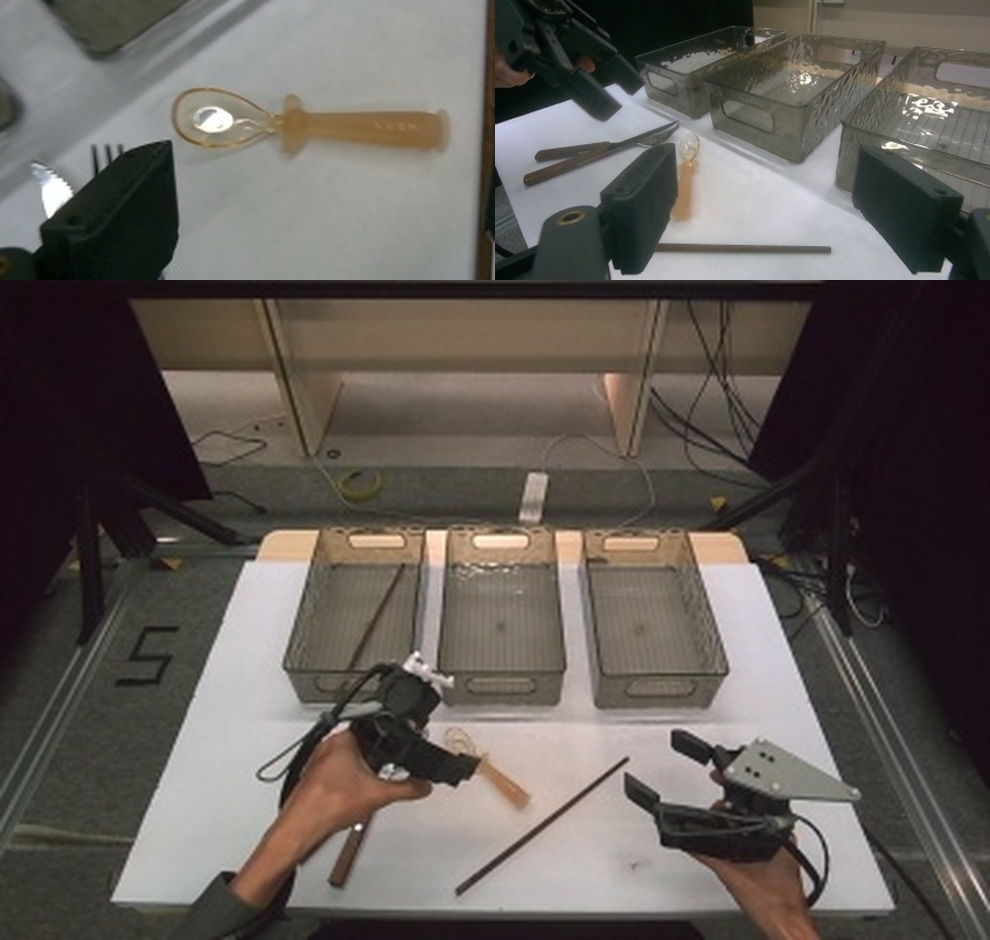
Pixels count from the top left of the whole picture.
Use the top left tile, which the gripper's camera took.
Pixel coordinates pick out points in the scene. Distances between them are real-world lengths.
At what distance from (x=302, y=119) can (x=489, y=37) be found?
0.122 metres

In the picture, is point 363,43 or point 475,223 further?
point 363,43

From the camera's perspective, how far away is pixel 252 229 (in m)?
0.191

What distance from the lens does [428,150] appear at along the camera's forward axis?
201 mm

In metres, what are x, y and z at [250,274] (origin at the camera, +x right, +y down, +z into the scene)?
(0.002, 0.060, 0.186)

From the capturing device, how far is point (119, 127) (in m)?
0.200

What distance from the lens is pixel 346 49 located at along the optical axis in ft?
0.699

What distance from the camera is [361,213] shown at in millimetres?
194

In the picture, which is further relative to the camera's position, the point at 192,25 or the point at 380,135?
the point at 192,25

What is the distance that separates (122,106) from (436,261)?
0.166 m

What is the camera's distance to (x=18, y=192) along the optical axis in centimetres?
19.3

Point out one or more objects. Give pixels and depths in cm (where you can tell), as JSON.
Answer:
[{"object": "stick", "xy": [486, 143]}, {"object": "spoon", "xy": [315, 125], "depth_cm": 19.3}]

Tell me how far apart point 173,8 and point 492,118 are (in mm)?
173

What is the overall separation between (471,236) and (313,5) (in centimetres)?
14.3

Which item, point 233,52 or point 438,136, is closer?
point 438,136

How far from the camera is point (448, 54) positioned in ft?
0.704

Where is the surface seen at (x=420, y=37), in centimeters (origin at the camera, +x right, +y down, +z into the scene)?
(9.5, -5.6, 21.6)

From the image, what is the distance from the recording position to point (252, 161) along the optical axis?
0.198 metres
